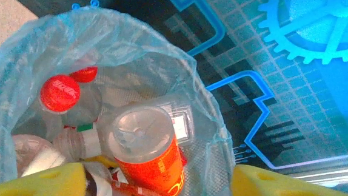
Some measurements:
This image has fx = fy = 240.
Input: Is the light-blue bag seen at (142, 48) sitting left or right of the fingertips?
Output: left
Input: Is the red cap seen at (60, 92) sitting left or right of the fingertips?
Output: left
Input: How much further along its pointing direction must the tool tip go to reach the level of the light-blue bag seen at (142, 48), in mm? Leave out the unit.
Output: 174
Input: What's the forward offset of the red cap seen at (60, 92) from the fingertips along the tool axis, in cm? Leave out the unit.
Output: 10.2
